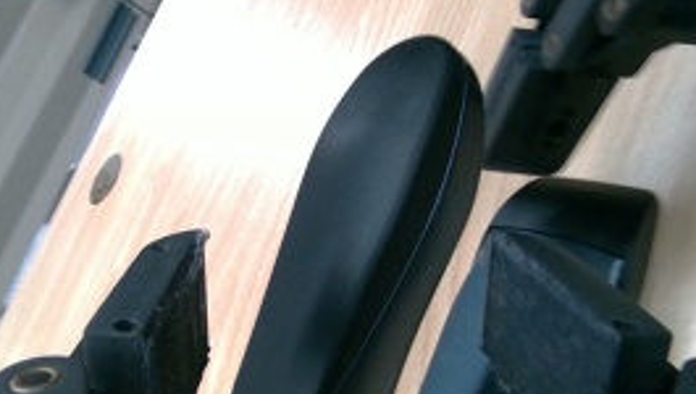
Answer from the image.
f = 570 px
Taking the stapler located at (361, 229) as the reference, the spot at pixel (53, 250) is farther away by 37.9 centimeters.
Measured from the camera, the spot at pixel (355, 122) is 11.4 centimeters away.
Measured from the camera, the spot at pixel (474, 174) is 12.4 centimeters away.
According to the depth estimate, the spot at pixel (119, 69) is 151.5 centimeters from the camera.
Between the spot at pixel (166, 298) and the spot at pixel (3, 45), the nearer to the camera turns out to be the spot at pixel (166, 298).
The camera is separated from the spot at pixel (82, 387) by 6.2 centimeters.
